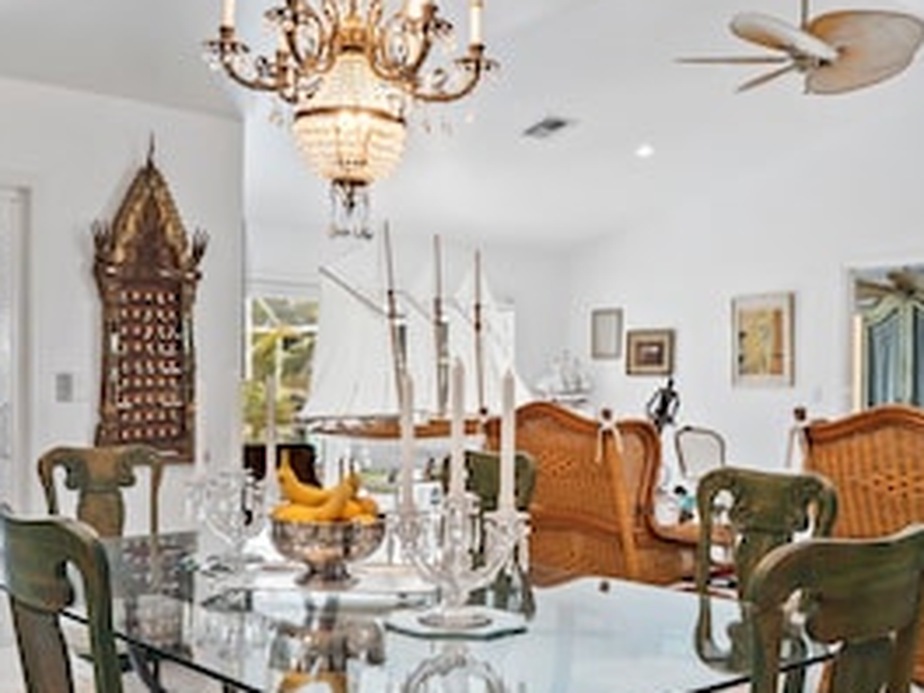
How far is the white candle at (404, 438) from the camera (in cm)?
220.7
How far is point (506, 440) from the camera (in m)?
2.086
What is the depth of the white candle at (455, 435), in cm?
212.0
